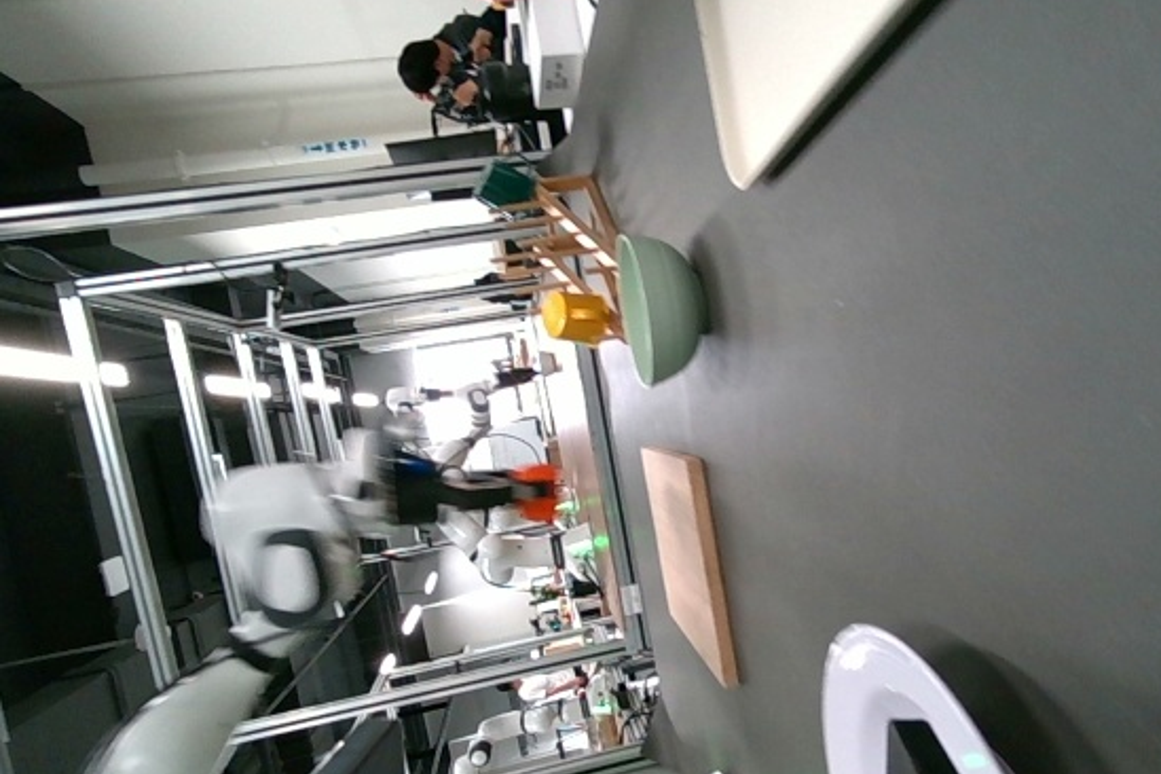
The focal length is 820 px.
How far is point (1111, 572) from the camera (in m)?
0.250
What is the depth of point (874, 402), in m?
0.397
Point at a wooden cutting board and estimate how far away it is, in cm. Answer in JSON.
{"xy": [679, 491], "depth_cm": 88.9}
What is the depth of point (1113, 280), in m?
0.228
